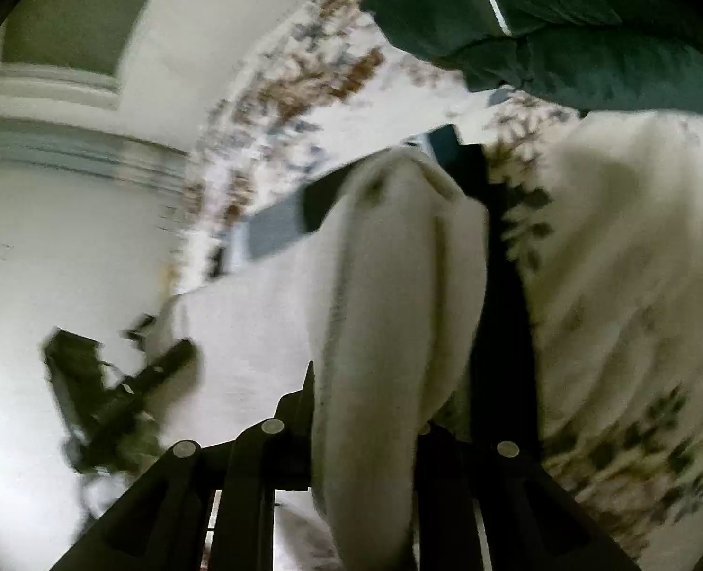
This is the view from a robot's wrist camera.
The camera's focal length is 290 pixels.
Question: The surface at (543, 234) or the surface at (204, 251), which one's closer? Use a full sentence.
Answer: When the surface at (204, 251) and the surface at (543, 234) are compared by distance to the camera, the closer is the surface at (543, 234).

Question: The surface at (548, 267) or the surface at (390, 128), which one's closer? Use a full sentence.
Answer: When the surface at (390, 128) and the surface at (548, 267) are compared by distance to the camera, the closer is the surface at (548, 267).

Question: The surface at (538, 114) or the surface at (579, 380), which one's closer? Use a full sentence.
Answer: When the surface at (579, 380) and the surface at (538, 114) are compared by distance to the camera, the closer is the surface at (579, 380).

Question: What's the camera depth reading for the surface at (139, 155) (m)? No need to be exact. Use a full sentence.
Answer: The surface at (139, 155) has a depth from the camera of 1.23 metres.

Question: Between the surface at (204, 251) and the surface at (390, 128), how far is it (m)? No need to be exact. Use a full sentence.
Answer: The actual distance between the surface at (390, 128) and the surface at (204, 251) is close to 0.50 metres.

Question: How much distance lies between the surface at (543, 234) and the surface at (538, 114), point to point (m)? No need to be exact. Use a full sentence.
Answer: The surface at (543, 234) and the surface at (538, 114) sit about 0.12 metres from each other.

